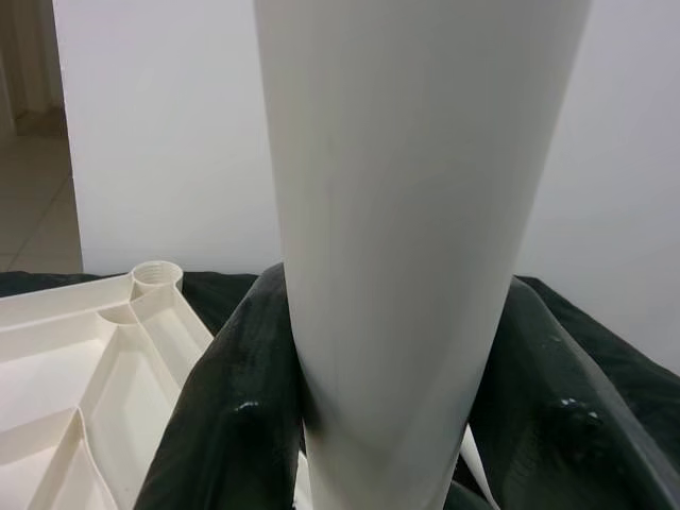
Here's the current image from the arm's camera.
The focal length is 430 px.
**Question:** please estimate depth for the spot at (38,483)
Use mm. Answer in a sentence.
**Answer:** The distance from the camera to the spot at (38,483) is 319 mm.

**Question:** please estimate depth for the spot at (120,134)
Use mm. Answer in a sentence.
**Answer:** The distance from the camera to the spot at (120,134) is 425 mm.

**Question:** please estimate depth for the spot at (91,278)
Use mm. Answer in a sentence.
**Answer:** The distance from the camera to the spot at (91,278) is 482 mm.

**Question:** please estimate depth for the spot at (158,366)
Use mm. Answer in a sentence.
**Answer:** The distance from the camera to the spot at (158,366) is 434 mm.

